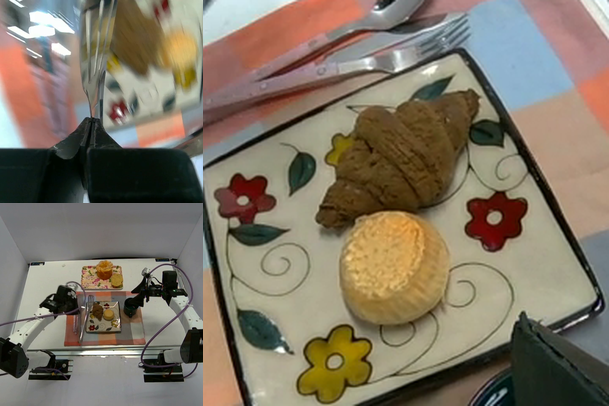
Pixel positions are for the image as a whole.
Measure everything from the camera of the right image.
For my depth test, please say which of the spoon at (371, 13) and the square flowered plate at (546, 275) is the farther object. The spoon.
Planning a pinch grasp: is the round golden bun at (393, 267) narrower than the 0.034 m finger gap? No.
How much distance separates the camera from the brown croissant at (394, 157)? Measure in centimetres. Approximately 36 cm.
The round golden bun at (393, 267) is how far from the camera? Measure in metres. Approximately 0.34 m.
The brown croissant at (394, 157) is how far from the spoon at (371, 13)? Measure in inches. Approximately 7 in.
